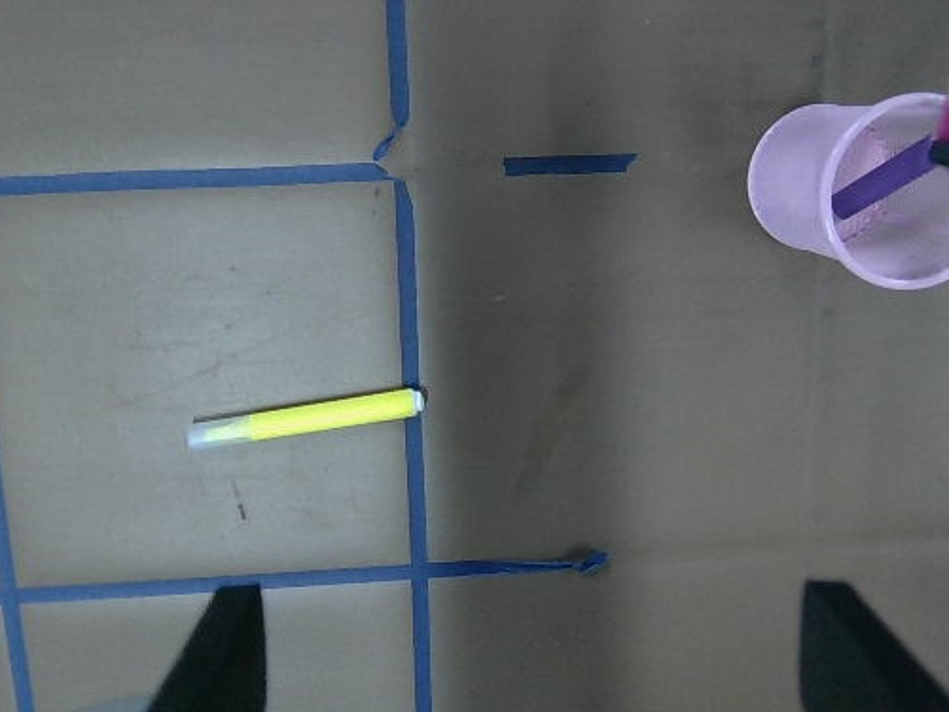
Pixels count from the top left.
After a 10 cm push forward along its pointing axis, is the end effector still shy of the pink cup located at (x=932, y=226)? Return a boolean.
True
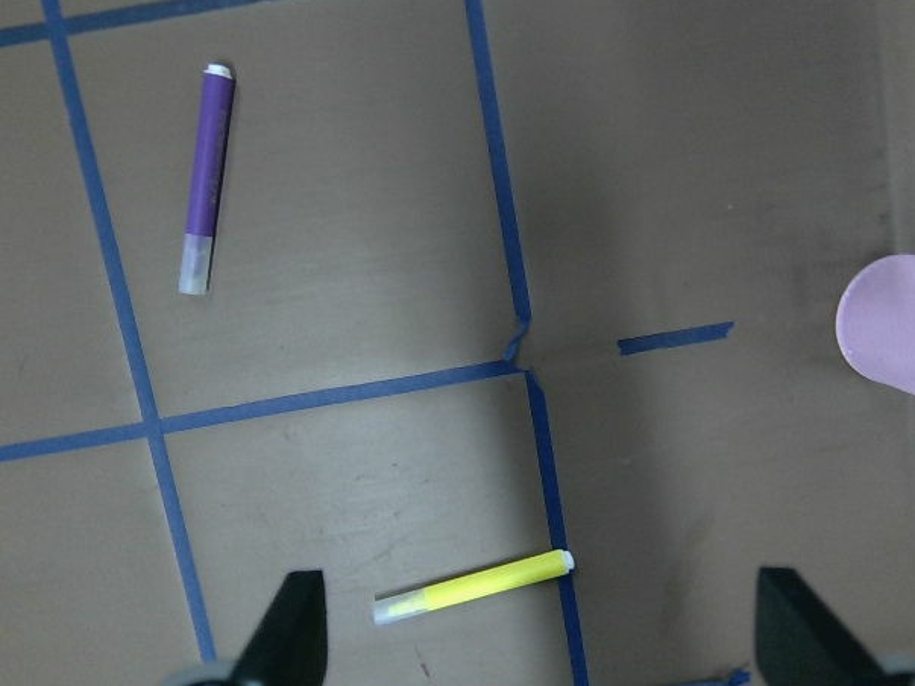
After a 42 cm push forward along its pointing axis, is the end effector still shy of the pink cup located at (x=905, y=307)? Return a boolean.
False
